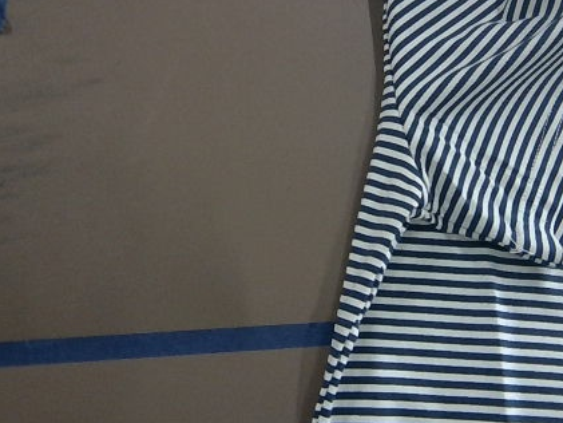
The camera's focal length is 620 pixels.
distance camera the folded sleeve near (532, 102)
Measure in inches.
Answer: 11.7 in.
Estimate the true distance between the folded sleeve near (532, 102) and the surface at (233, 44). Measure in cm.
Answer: 15.0 cm.
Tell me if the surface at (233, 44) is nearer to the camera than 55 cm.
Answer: Yes.
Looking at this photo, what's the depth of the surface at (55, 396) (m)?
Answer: 0.258 m.
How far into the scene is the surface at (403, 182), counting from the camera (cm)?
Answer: 28.4 cm.
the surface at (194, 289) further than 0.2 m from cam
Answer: Yes.
